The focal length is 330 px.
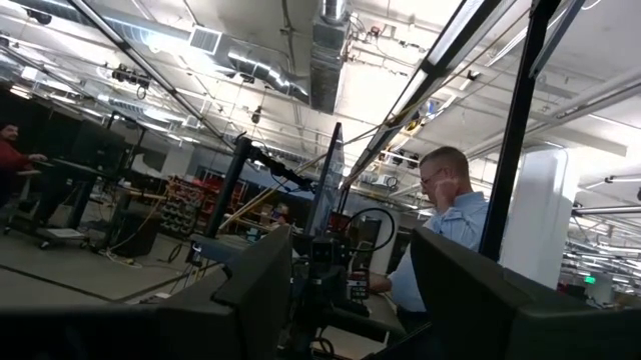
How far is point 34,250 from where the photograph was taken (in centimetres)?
226.4

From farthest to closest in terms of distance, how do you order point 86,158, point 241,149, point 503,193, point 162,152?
point 162,152
point 86,158
point 241,149
point 503,193

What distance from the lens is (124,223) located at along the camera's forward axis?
275.0cm

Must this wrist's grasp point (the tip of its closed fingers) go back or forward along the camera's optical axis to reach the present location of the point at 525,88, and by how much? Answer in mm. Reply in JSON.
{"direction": "forward", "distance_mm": 502}

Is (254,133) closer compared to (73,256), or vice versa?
(73,256)

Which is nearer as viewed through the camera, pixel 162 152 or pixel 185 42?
pixel 185 42

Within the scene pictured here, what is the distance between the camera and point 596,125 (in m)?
2.724

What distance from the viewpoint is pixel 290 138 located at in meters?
4.244

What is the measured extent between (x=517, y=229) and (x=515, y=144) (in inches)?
102.54

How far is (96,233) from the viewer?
2.667m

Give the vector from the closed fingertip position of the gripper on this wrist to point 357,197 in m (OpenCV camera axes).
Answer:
(0.421, 0.169, 4.060)

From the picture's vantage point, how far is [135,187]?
9.636 ft

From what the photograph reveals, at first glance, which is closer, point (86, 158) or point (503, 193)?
point (503, 193)

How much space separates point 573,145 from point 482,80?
1.219 m

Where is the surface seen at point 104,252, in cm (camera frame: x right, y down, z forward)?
(-174.8, 55.8, 256.7)

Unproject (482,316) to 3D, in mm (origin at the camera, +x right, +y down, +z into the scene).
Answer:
(32, 27, 66)

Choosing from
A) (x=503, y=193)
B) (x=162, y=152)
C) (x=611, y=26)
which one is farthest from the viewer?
(x=162, y=152)

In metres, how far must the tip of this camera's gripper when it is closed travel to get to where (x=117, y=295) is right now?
2.359

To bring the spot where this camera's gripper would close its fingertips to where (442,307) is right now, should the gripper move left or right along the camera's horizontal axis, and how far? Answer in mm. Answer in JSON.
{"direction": "right", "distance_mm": 20}

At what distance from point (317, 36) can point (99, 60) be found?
2608 millimetres

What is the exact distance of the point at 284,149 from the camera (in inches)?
167.78

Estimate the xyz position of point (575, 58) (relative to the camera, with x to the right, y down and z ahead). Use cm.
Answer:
(165.1, -81.6, 210.1)

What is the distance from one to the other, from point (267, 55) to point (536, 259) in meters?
2.731

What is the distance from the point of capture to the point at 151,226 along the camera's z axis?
298.9 cm

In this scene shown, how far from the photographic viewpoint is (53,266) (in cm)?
210.4

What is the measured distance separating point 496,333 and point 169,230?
3.549 meters

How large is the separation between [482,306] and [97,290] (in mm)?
2440
